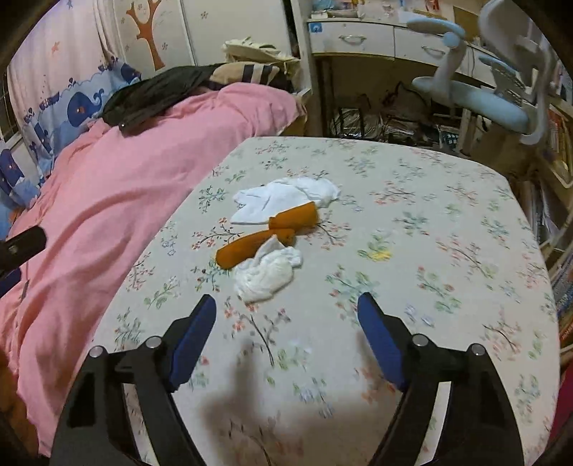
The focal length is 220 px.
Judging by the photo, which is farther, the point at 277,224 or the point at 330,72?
the point at 330,72

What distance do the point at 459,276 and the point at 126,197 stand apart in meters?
0.405

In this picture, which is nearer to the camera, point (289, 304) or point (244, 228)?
point (289, 304)

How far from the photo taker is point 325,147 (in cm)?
33.0

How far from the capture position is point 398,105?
1.103 m

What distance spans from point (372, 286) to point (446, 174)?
23.4cm

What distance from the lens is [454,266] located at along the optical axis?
16.4 cm

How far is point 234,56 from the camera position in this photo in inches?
29.05

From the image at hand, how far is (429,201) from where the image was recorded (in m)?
0.225

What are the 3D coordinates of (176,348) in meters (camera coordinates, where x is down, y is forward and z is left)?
(0.041, 0.069, 0.041)

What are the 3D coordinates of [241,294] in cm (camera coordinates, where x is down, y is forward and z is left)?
(4.4, 17.3, 3.7)

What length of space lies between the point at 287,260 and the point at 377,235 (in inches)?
3.69

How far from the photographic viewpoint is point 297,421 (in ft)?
0.354

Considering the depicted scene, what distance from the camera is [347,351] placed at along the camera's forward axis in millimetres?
137

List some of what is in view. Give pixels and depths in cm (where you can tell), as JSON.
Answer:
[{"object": "flowered sheet", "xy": [412, 251], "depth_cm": 18.5}, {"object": "crumpled white tissue", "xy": [267, 272], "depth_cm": 17.6}, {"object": "pale blue desk chair", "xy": [484, 97]}, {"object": "flatter white tissue", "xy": [287, 201], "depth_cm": 24.1}]

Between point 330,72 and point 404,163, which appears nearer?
point 404,163

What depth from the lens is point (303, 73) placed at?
2.686 ft

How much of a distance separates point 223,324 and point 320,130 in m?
1.291
